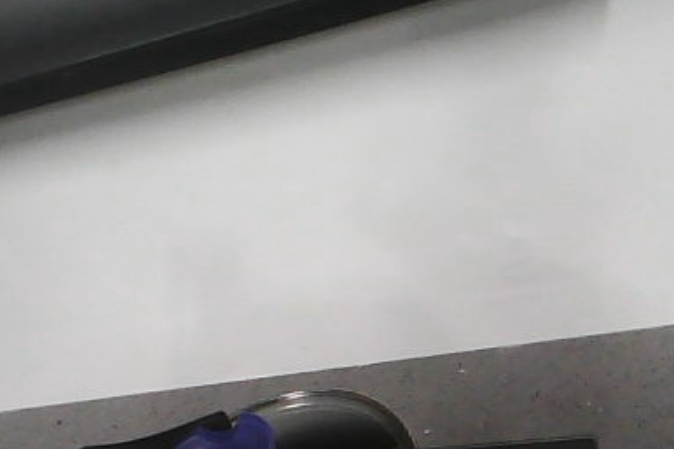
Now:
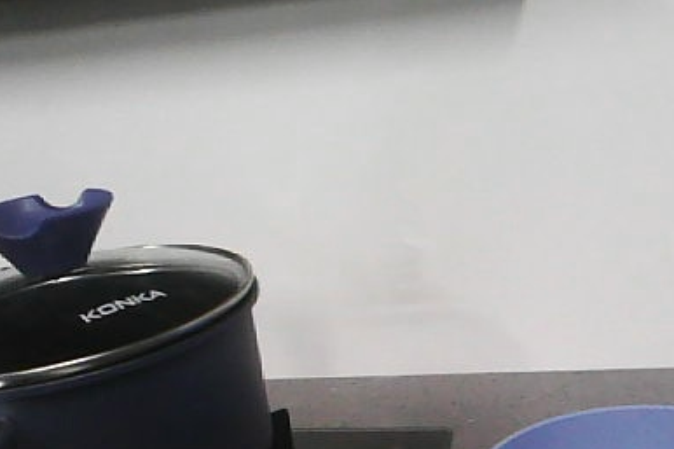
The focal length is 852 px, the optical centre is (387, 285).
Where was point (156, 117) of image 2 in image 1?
[226, 165]
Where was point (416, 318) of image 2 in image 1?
[530, 298]
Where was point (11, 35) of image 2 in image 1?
[53, 112]
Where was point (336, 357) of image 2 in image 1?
[456, 338]
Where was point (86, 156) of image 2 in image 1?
[166, 208]
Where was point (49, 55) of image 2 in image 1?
[99, 124]
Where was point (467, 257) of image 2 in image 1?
[575, 242]
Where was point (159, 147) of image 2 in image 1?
[237, 191]
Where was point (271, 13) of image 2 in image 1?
[322, 49]
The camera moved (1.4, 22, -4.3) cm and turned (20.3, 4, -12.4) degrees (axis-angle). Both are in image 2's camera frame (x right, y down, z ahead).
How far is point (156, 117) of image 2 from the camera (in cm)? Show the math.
Same point in image 1: (226, 165)
Lens distortion: small
Without the rotation = (226, 165) rotated by (-20.3, -4, 12.4) degrees = (159, 429)
Disparity in y = 429 − 117 = 312 px
Pixels from centre = 429 − 285 = 144 px
Depth = (focal length × move down − pixels from centre × move ahead) ÷ disparity = (852 × 22 − 144 × (-4.3)) ÷ 312 = (18744 − (-619.2)) ÷ 312 = 19363.2 ÷ 312 = 62.1 cm
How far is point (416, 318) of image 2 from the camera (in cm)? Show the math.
Same point in image 1: (530, 298)
Lens distortion: small
Without the rotation = (530, 298) rotated by (-20.3, -4, 12.4) degrees = (437, 638)
Disparity in y = 638 − 318 = 320 px
Pixels from centre = 638 − 285 = 353 px
Depth = (focal length × move down − pixels from centre × move ahead) ÷ disparity = (852 × 22 − 353 × (-4.3)) ÷ 320 = (18744 − (-1517.9)) ÷ 320 = 20261.9 ÷ 320 = 63.3 cm
